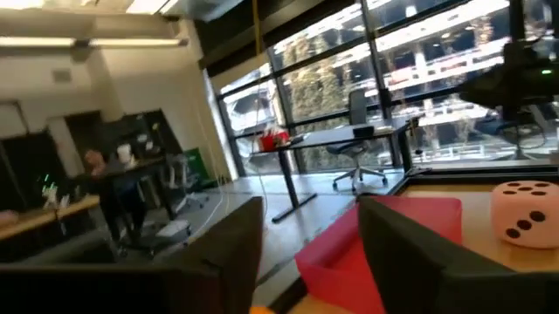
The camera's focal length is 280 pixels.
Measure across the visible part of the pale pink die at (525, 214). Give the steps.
Actual size: about 10.9 cm
Endpoints: (525, 180), (525, 246)
Apparent size = 246 - 180 = 66 px
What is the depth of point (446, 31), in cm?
249.8
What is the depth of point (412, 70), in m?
2.738
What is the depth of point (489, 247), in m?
0.459
